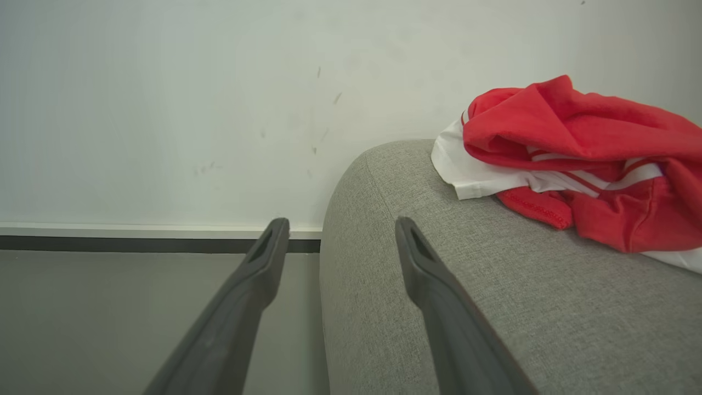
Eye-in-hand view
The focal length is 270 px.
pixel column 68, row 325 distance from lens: 393 mm
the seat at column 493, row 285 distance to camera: 150 mm
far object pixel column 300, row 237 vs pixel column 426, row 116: pixel column 300, row 237
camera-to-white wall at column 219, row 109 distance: 406 mm
